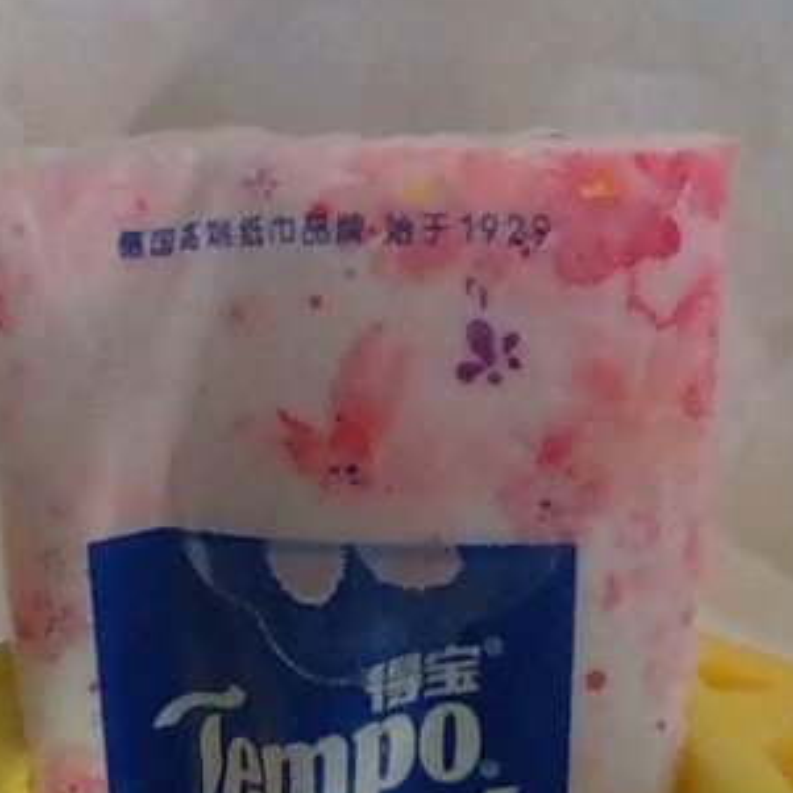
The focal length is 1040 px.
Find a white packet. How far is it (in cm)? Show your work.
Location: (351, 407)
Opposite edges: (3, 517), (699, 517)
Span in the image = 699 - 3 = 696 px
Physical span ≈ 4.3 cm
Distance from the camera = focal length * physical span / span in the image = 1040 * 4.3 / 696 = 6.4 cm
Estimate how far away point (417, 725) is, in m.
0.065
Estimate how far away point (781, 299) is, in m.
0.097
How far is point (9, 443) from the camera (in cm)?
6.4
